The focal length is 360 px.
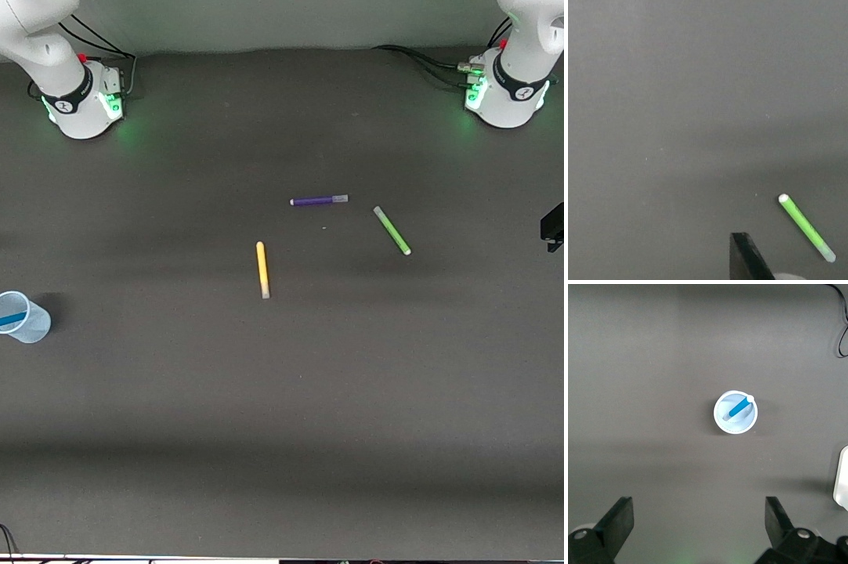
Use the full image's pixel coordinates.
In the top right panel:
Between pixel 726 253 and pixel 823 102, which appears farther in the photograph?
pixel 726 253

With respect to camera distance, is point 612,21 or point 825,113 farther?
point 825,113

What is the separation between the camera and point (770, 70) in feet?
1.714

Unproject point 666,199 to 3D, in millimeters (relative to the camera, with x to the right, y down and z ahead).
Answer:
(-64, 91, 552)

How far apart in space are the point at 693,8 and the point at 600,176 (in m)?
0.281

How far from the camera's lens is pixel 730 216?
567mm

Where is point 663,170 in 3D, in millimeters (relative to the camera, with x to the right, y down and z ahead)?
(-69, 47, 541)

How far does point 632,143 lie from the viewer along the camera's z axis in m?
0.527

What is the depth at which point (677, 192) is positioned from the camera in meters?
0.551

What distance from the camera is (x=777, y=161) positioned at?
0.554 m

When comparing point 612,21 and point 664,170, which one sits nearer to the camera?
point 612,21

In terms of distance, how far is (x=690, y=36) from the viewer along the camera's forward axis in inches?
19.71

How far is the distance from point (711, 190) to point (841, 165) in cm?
19.3

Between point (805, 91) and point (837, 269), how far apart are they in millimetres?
283

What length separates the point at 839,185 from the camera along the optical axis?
0.571 m

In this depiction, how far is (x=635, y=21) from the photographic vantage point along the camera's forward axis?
1.603ft

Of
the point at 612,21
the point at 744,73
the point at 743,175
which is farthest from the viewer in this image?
the point at 743,175

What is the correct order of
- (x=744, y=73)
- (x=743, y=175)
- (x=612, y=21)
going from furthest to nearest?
(x=743, y=175) > (x=744, y=73) > (x=612, y=21)

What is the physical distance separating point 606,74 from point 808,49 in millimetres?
286

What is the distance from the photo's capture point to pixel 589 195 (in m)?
0.540

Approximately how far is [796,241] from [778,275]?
6.3 cm

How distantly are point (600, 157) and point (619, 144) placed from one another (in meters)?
0.035

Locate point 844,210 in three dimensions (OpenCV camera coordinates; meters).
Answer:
(0.200, 0.103, 0.580)
